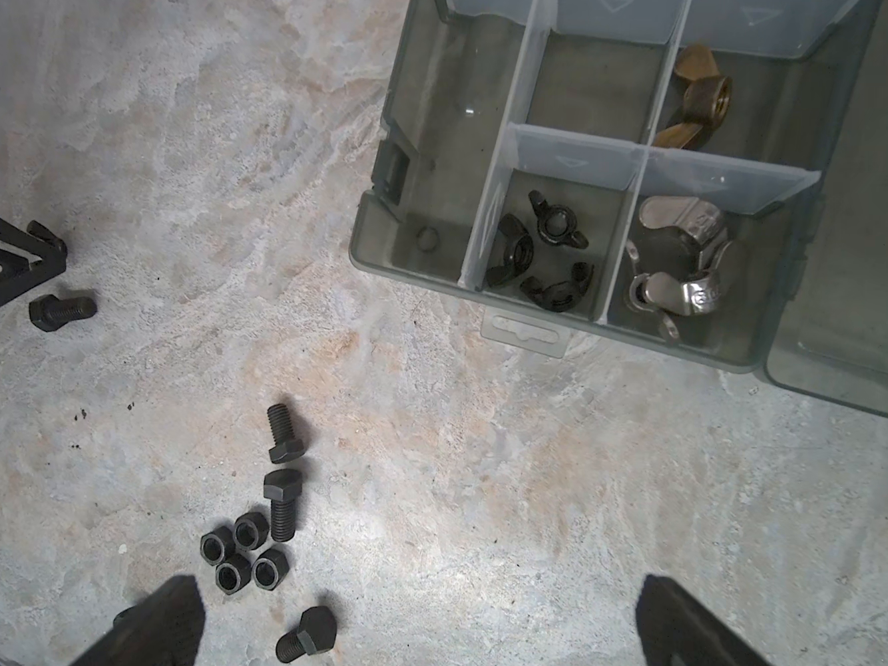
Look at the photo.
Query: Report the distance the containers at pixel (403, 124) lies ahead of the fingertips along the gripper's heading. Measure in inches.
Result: About 8.7 inches along the axis.
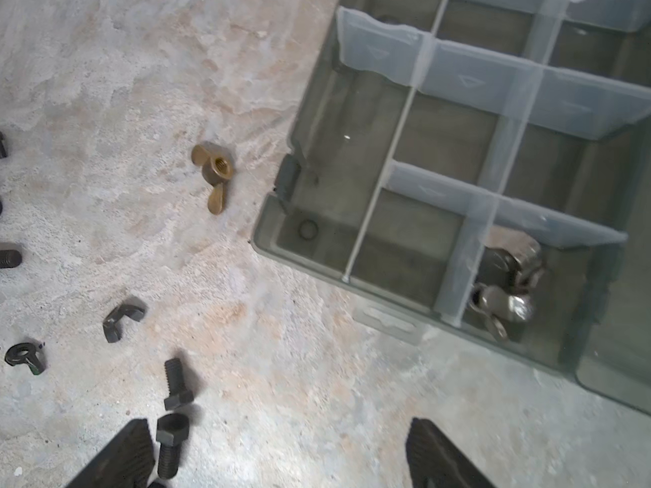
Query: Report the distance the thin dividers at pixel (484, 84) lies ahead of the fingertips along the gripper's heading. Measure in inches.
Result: About 6.7 inches along the axis.
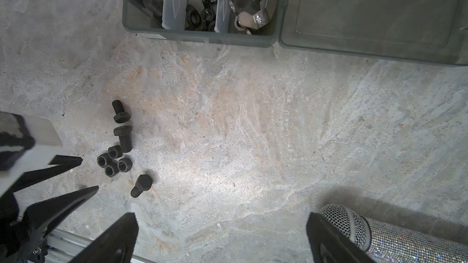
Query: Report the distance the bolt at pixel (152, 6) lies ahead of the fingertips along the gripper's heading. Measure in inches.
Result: About 9.1 inches along the axis.
